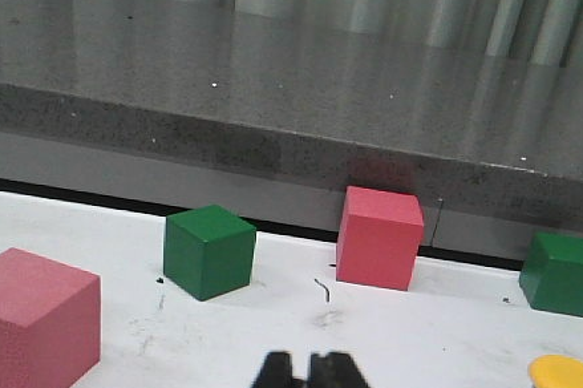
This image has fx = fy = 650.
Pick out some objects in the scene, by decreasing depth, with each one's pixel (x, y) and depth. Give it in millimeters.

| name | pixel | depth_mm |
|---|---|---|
| pink cube | [380, 234] | 500 |
| green cube | [207, 251] | 449 |

